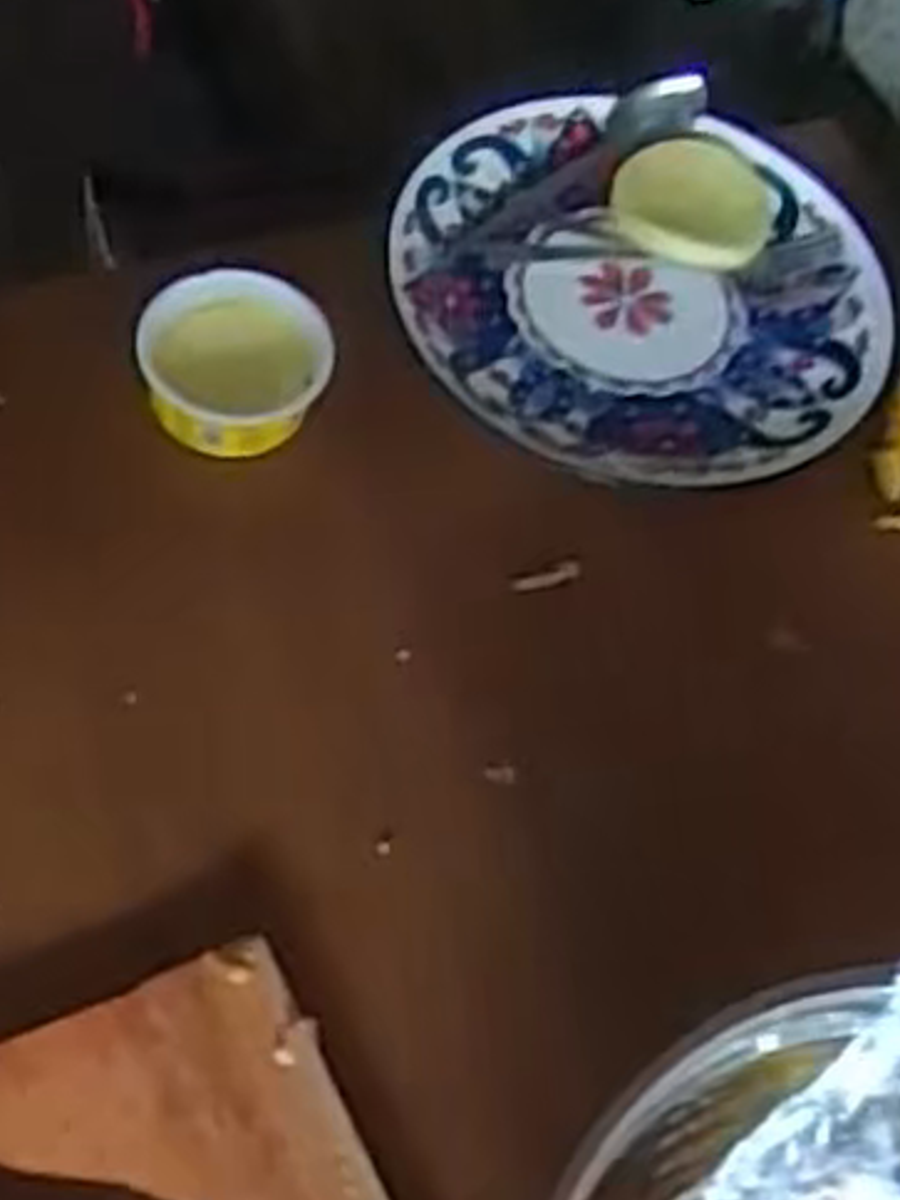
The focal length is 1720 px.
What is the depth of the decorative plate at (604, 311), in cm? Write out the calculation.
Opposite edges: (387, 288), (891, 288)
Real size ≈ 27.2 cm
Size in pixels = 891 − 387 = 504 px
Depth = focal length × real size ÷ size in pixels = 1720 × 27.2 ÷ 504 = 92.8 cm
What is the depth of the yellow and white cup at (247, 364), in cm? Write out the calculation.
Opposite edges: (133, 357), (337, 357)
Real size ≈ 10.4 cm
Size in pixels = 337 − 133 = 204 px
Depth = focal length × real size ÷ size in pixels = 1720 × 10.4 ÷ 204 = 87.7 cm
